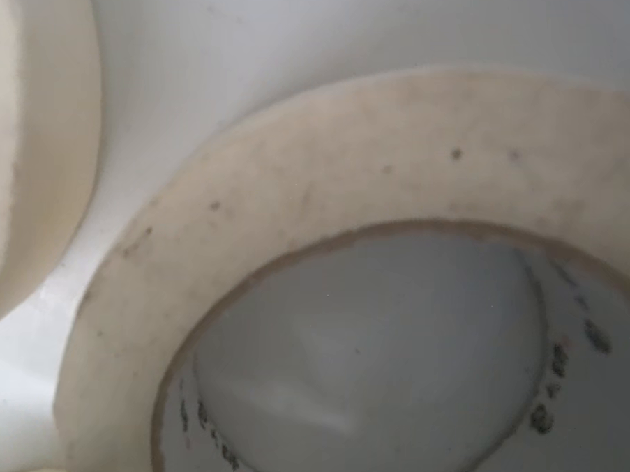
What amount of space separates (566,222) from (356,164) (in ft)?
0.091

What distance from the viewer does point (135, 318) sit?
6.7 cm

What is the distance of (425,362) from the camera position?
0.118 metres

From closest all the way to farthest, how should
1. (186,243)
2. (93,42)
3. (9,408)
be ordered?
(186,243) → (93,42) → (9,408)

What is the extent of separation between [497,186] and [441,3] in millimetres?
45

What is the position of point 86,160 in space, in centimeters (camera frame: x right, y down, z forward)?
(-4.6, -1.5, 8.9)

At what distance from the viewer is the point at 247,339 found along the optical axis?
0.367ft

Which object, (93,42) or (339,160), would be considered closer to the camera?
(339,160)

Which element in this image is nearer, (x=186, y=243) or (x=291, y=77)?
(x=186, y=243)

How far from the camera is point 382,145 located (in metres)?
0.066

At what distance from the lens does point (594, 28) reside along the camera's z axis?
0.104 m

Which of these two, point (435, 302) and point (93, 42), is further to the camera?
point (435, 302)

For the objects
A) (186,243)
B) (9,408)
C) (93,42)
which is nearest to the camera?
(186,243)

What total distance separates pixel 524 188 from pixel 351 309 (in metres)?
0.050

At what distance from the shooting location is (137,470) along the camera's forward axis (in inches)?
2.88

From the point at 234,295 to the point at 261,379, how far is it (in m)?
0.052

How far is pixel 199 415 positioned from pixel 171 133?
0.199 ft

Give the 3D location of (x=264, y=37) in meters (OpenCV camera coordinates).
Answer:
(-0.011, -0.036, 0.096)

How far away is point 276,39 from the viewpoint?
0.097 meters

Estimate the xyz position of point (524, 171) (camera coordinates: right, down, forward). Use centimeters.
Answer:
(2.5, -0.7, 7.1)

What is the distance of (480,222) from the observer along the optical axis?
0.071 meters

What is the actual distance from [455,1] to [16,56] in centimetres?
7.8

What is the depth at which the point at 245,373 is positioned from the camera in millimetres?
114
